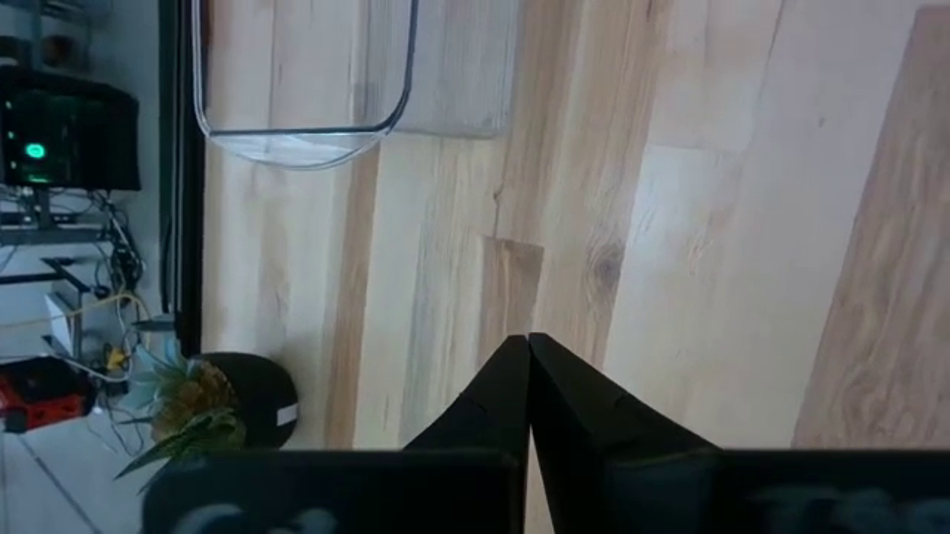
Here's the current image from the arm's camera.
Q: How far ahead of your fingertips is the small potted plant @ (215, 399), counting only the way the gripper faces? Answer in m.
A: About 0.187 metres.
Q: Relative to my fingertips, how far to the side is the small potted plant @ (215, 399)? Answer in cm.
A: For the small potted plant @ (215, 399): 19.6 centimetres to the left.
